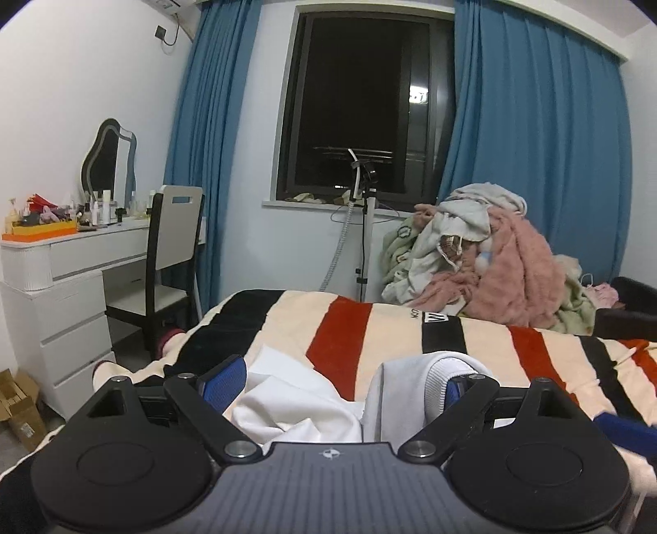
Operator: How far is point (508, 154) to point (443, 81)? Give it in m.
Robot: Around 0.63 m.
Operator: closer to camera: point (485, 193) or point (317, 231)?
Robot: Point (485, 193) is closest.
Operator: Now find how far point (515, 148) is from point (485, 193). Give it in m.
Robot: My estimate is 0.51 m.
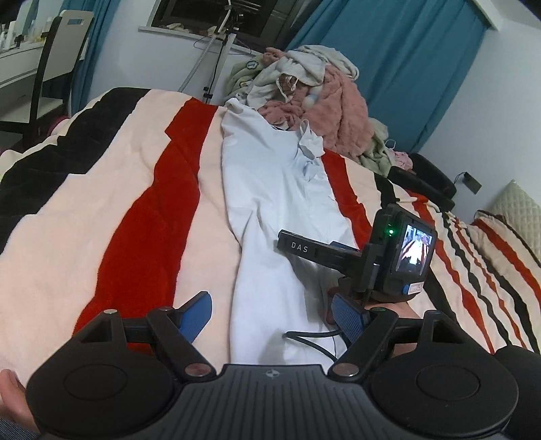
Operator: How far is point (111, 211) to point (323, 346)? Give it in m.
Robot: Around 0.28 m.
Operator: closer to camera: point (111, 211) or point (370, 162)?
Robot: Point (111, 211) is closest.
Operator: Now find how far point (370, 162) is from point (404, 331). Give it in m.
Robot: My estimate is 1.52 m.
